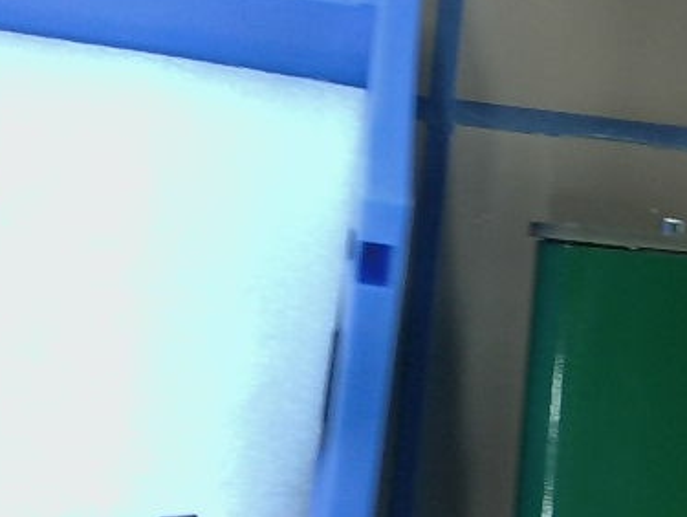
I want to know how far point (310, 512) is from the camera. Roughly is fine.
31 centimeters
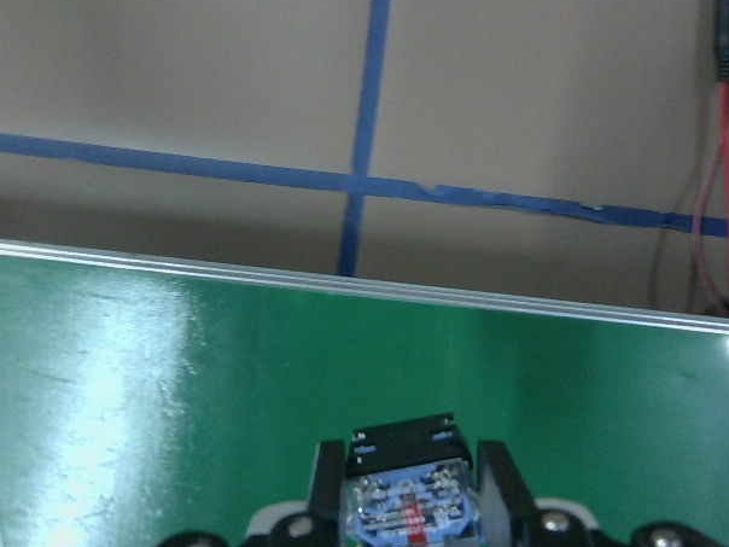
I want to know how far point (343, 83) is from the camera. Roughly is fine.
30 centimeters
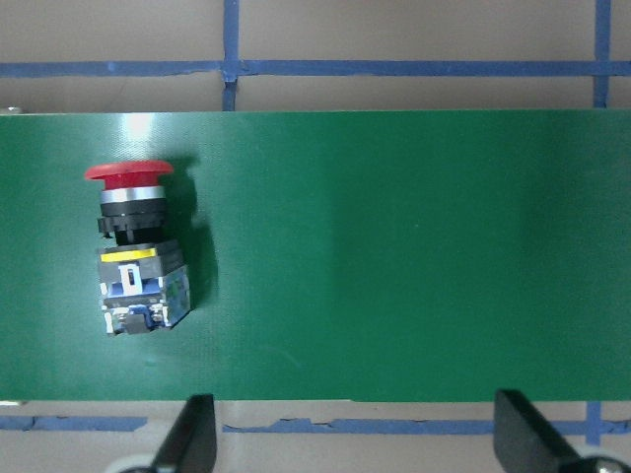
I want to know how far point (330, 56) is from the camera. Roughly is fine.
30 centimeters
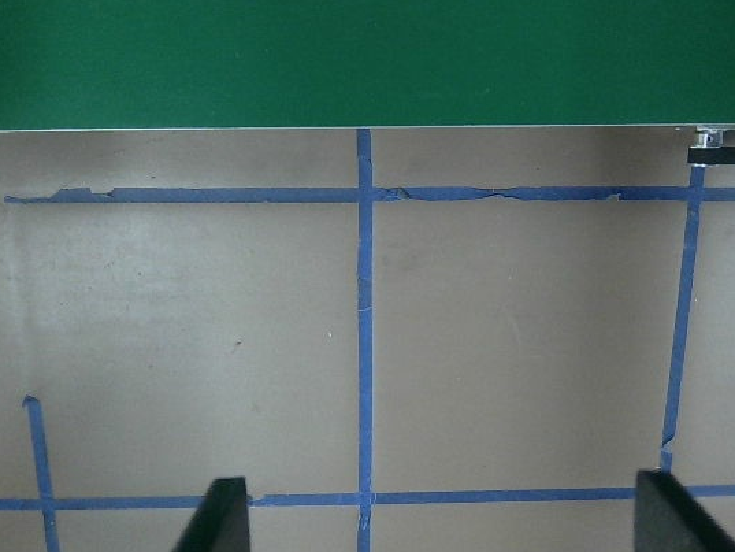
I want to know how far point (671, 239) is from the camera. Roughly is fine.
46 centimeters
